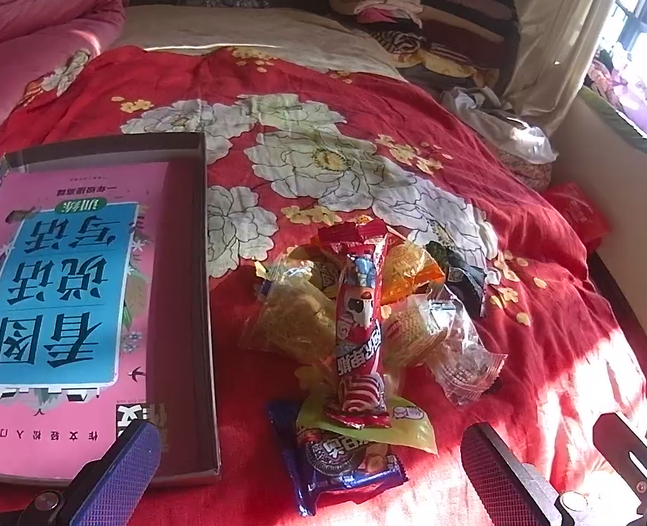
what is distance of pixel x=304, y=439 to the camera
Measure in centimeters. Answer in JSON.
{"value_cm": 16.9}
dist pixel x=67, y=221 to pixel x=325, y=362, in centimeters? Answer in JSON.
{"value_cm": 24.0}
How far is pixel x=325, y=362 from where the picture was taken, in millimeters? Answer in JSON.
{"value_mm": 201}
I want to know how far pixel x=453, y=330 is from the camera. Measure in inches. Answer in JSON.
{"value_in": 8.3}
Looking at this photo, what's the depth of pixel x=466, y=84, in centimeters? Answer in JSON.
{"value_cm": 151.5}
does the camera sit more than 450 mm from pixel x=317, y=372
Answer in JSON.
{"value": false}
